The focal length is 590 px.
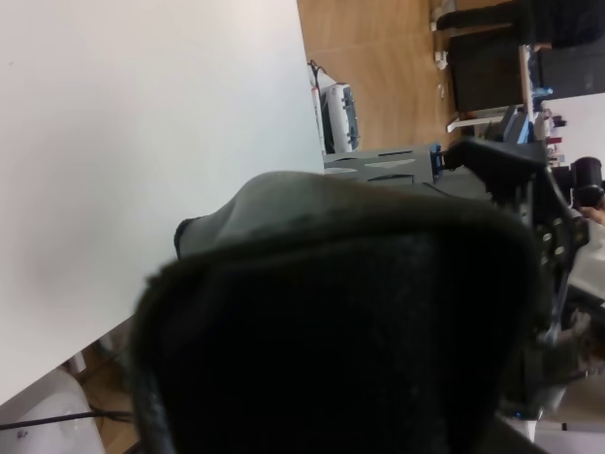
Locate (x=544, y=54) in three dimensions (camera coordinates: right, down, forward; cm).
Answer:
(160.0, -113.9, 394.4)

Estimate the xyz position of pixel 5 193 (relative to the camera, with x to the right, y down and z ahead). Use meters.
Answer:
(-0.177, -0.020, 0.358)

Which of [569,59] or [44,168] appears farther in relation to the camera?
[569,59]

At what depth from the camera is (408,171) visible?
1.11m

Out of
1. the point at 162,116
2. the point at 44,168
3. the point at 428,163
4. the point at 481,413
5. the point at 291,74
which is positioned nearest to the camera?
the point at 481,413

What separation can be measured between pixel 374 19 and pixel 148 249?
108.93 inches

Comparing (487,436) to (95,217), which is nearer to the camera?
(487,436)

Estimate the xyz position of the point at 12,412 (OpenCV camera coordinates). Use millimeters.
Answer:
(-239, 153, 491)

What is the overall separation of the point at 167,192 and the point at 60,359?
0.17m

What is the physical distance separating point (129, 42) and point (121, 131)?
0.238ft

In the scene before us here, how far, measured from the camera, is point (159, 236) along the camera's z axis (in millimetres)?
483

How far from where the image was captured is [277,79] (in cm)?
69.1

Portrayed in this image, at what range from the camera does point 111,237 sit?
0.43m

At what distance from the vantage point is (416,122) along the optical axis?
362.3 cm

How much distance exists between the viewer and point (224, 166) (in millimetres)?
577

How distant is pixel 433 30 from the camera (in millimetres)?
4098

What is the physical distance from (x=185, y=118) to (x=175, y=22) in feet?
0.27

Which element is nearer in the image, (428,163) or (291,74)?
(291,74)

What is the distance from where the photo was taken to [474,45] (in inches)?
168.37

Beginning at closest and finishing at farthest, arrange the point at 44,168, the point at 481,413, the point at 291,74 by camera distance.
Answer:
the point at 481,413
the point at 44,168
the point at 291,74

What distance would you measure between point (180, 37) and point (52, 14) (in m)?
0.14

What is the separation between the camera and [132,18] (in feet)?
1.54

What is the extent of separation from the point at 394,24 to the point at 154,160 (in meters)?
3.04
